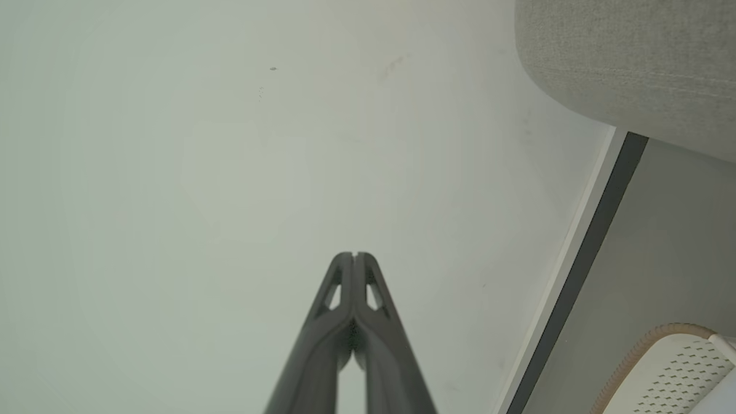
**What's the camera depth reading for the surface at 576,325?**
689 mm.

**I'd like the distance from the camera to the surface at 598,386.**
609 mm.

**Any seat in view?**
Yes.

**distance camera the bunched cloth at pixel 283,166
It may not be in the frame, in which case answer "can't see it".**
can't see it

